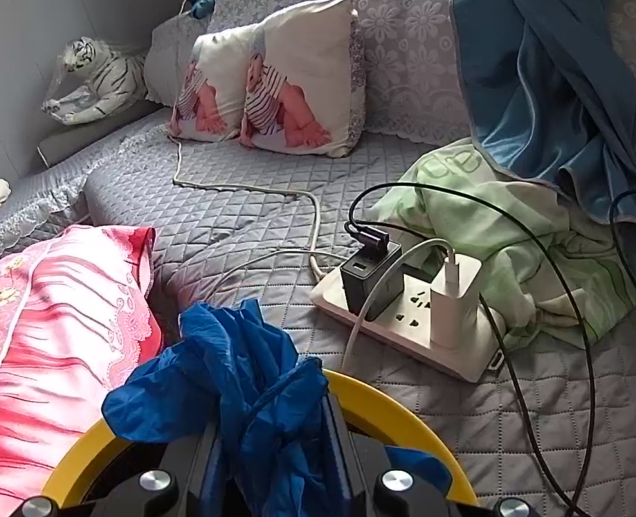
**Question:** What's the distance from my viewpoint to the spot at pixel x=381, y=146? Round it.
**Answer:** Roughly 82 cm

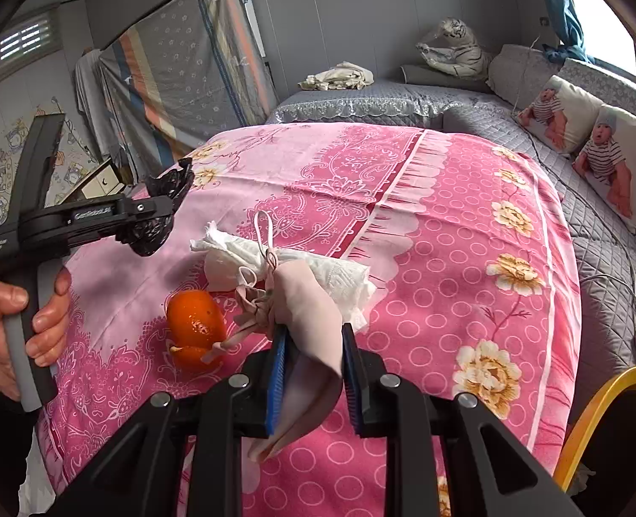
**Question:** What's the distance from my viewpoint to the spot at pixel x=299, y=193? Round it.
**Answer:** Roughly 30 cm

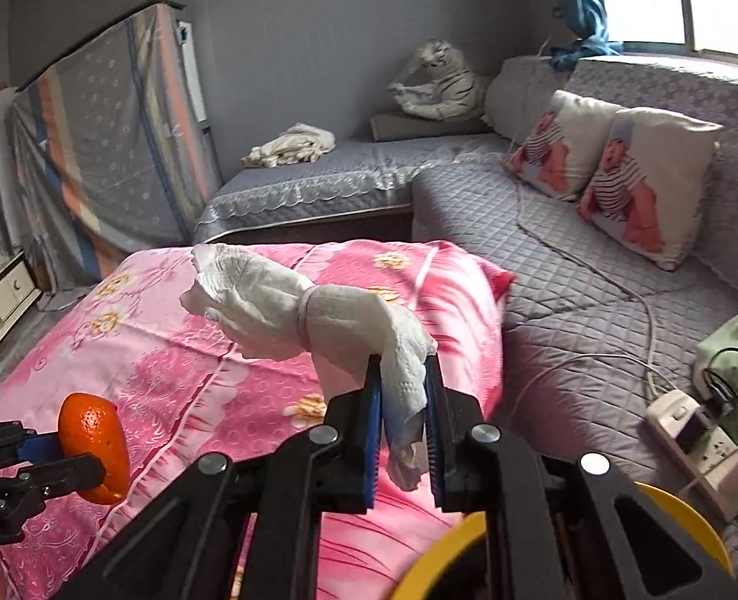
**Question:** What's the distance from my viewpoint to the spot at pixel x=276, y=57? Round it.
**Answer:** Roughly 190 cm

